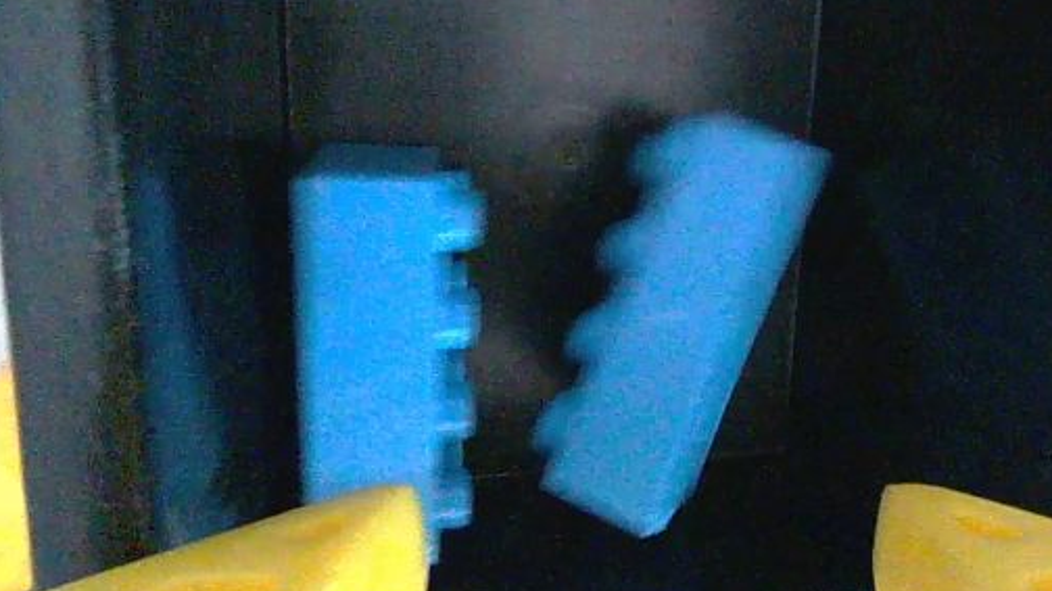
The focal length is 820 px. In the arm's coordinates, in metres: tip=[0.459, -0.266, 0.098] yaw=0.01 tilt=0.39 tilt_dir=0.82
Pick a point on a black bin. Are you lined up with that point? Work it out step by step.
Black bin: at (969, 132)
Going straight down, the gripper lands at: (578, 394)
Error right in the picture ≈ 0.055 m
Error up in the picture ≈ 0.041 m
Picture right, in the arm's axes = (cos(yaw), sin(yaw)) = (cos(0.01), sin(0.01)) = (1.000, 0.010)
Picture up, in the arm's axes = (-sin(yaw), cos(yaw)) = (-0.010, 1.000)
Move = error right · picture right + error up · picture up = 0.055 · (1.000, 0.010) + 0.041 · (-0.010, 1.000) = (0.055, 0.042) m
New position = tip + move = (0.459, -0.266) + (0.055, 0.042) = (0.514, -0.224) m
Length of the move = √(0.055² + 0.042²) = 0.069 m
Lined up (within 0.02 m)? 0.069 ≥ 0.02, so no
